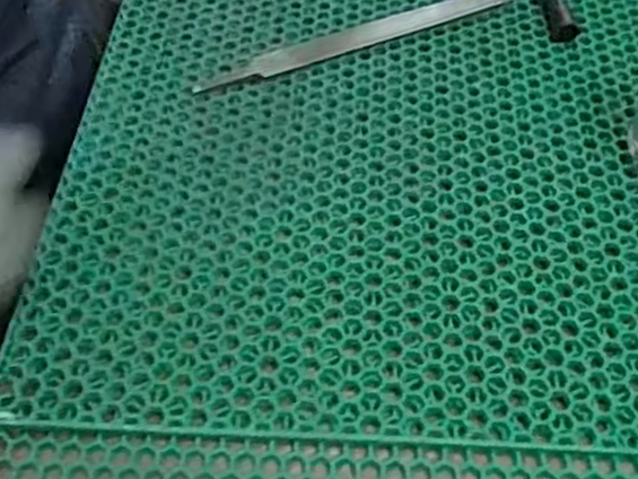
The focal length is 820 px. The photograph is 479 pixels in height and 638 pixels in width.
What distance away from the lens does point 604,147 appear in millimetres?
506

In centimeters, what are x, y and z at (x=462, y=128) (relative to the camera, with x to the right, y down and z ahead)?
(9.1, -7.1, 51.3)

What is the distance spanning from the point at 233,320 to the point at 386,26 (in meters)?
0.25

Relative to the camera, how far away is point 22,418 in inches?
15.78

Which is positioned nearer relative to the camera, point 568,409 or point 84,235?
point 568,409

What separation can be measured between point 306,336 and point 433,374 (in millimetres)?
67

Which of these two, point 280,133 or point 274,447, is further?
point 280,133

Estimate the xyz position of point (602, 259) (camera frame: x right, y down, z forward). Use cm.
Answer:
(16.0, 1.1, 45.8)

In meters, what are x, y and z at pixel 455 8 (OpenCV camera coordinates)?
(0.099, -0.167, 0.581)

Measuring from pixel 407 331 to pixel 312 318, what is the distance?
0.05m

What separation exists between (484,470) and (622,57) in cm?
31.7

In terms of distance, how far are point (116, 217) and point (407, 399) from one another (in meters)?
0.20

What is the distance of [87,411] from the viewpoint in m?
0.40

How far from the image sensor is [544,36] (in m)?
0.57

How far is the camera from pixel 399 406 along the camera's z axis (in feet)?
1.33

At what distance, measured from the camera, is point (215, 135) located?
513 mm

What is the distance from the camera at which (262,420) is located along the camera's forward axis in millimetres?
402

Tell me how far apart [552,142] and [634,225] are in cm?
7.4

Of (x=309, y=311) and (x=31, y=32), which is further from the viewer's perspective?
(x=31, y=32)

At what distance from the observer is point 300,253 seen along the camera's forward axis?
1.507 ft

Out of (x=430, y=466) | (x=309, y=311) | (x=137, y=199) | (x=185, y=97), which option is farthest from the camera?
(x=185, y=97)

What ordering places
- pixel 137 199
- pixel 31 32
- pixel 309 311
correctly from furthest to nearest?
pixel 31 32
pixel 137 199
pixel 309 311

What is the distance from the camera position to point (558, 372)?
0.42 meters
